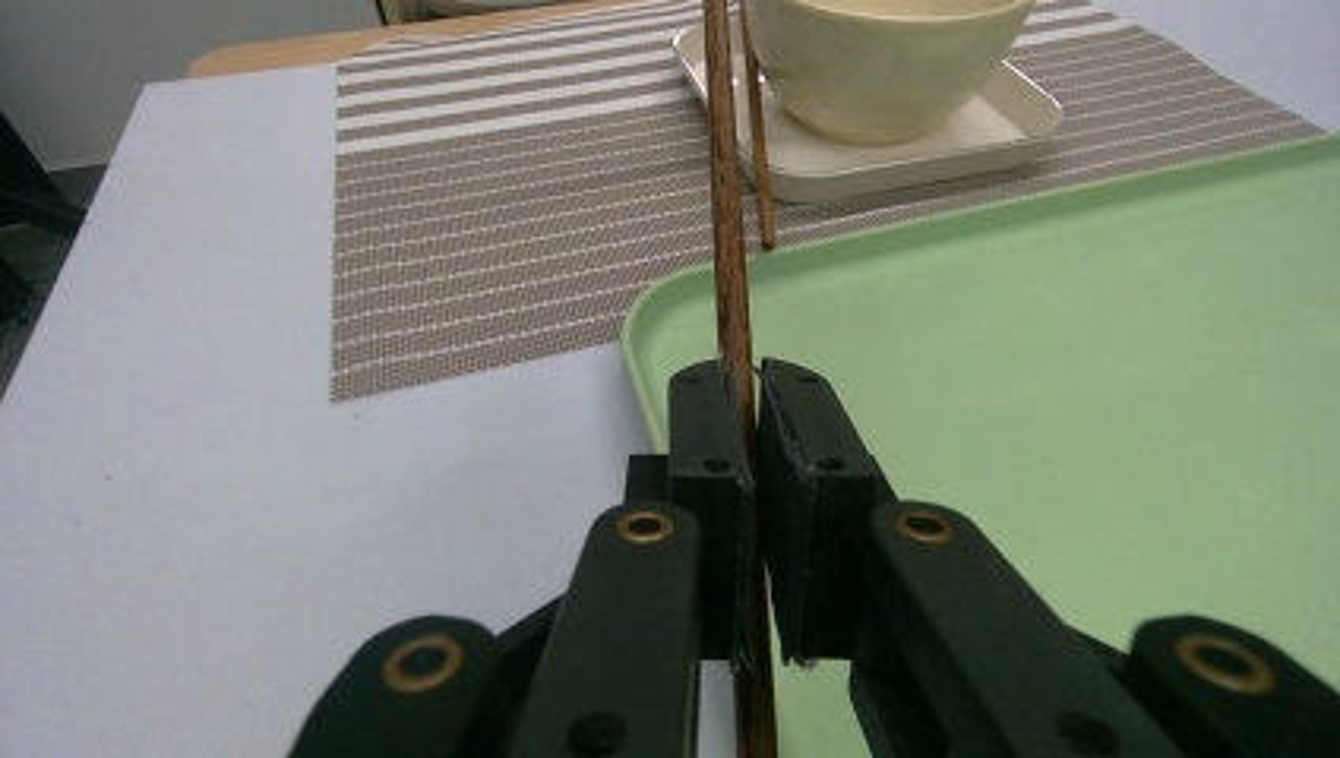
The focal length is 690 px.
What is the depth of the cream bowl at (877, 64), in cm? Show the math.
Physical size ≈ 9.2 cm
Edge pixels: (763, 72), (990, 72)
Size in pixels = 990 - 763 = 227 px
Depth = focal length · physical size / size in pixels = 690 · 9.2 / 227 = 28.0 cm
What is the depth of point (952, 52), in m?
0.25
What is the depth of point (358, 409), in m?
0.21
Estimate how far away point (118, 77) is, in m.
1.18
